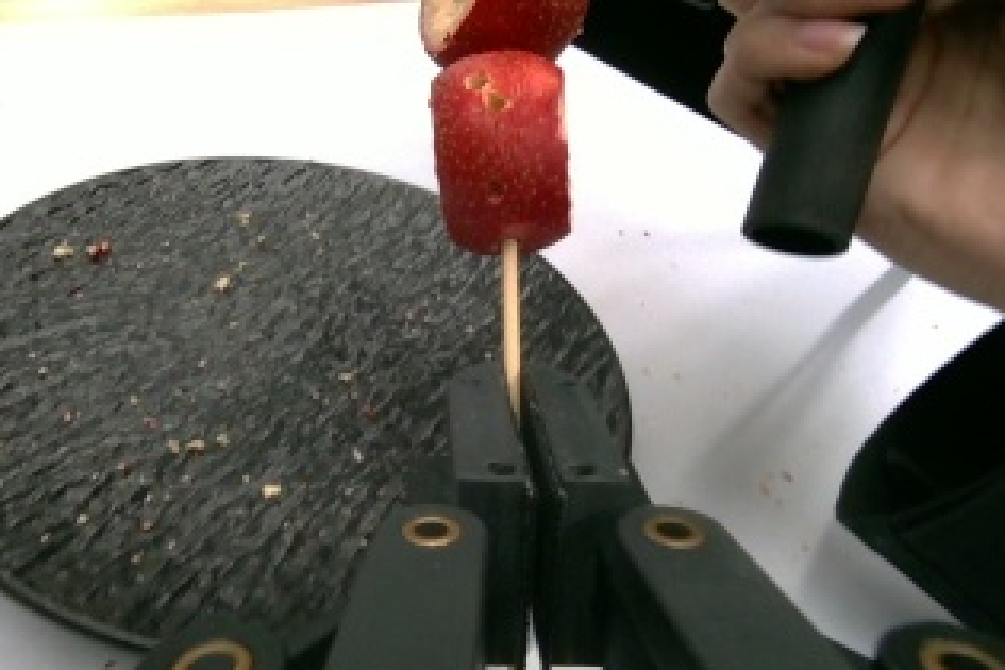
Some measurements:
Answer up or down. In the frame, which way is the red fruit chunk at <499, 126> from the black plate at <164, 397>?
up
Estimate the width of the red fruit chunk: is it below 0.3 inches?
no
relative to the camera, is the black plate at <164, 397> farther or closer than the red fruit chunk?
farther
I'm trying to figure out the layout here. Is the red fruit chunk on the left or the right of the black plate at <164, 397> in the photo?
right
